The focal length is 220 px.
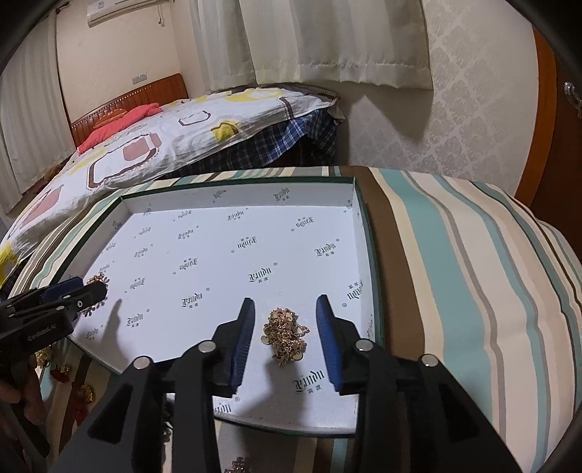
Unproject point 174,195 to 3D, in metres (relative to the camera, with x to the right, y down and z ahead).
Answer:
(-0.142, -0.069, 0.259)

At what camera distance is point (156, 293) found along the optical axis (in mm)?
177

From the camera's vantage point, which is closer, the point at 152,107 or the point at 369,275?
the point at 369,275

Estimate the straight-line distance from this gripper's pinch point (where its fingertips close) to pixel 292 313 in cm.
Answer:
2.0

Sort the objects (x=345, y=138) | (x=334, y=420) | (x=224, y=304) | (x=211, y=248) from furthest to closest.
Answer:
(x=345, y=138), (x=211, y=248), (x=224, y=304), (x=334, y=420)

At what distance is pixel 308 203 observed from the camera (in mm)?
237

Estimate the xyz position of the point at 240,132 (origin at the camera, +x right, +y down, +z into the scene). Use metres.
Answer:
(-0.136, -0.361, 0.615)

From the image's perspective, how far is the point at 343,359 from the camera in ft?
0.24

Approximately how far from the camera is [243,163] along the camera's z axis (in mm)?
706

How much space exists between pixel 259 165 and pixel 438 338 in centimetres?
72.4

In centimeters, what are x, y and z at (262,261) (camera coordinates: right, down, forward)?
(-1.9, 1.0, 19.2)

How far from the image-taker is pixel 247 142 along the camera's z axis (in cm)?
66.3

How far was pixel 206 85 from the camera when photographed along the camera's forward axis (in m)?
1.26

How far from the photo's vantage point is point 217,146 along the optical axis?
596 mm

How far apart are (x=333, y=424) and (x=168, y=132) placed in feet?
2.65

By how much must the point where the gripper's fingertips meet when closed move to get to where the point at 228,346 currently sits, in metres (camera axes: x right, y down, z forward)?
(-0.023, 0.002, -0.049)

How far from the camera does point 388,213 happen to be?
21.3 centimetres

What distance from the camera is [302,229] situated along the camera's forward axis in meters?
0.21

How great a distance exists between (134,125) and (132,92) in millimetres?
1138

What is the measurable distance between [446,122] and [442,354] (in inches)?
27.08

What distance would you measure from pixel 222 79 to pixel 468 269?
4.762 feet

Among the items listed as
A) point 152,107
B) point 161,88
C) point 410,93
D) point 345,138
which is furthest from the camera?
point 161,88

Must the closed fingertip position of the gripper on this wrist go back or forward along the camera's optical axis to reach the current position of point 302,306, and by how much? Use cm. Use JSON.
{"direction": "forward", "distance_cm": 2.6}

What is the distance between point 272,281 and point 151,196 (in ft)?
0.72

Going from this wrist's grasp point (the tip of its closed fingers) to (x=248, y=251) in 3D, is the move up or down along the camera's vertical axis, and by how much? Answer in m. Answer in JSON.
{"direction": "up", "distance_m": 0.034}

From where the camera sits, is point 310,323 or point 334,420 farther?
point 310,323

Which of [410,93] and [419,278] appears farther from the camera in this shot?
[410,93]
